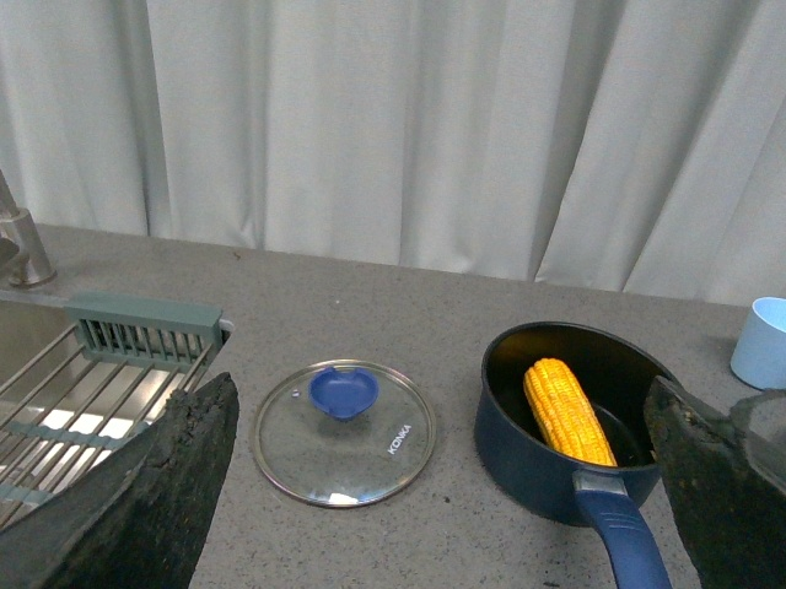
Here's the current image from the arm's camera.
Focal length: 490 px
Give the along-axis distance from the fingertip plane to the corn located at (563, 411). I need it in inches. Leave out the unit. 9.0
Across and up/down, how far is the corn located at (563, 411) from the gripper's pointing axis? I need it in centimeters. 13.3 right, 21.6 down
